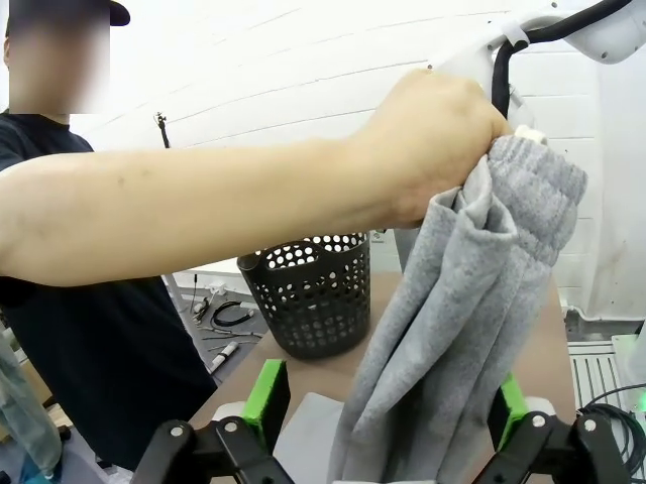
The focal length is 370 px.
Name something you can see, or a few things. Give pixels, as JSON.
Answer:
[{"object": "pants", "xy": [444, 301]}]

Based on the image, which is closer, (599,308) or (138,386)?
(138,386)

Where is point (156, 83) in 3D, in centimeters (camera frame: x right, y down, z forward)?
(-110.7, -110.0, 210.9)

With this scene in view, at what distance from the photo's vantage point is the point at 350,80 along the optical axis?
1.656m

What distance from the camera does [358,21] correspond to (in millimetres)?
1519

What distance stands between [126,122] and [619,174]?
10.190ft

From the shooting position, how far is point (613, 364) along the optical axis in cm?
57.3

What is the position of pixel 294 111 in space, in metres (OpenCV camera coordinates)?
(-0.145, -0.713, 1.830)

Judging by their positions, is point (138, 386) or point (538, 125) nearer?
point (138, 386)

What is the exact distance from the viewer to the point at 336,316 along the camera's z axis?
0.600m

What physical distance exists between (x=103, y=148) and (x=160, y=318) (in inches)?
105.30

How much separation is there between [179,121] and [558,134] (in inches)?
86.11

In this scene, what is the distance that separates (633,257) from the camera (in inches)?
53.78

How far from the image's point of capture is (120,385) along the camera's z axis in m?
0.497

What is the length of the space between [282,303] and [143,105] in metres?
2.310

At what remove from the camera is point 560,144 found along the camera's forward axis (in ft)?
4.513

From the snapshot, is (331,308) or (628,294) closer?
(331,308)

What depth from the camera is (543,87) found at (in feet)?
4.291
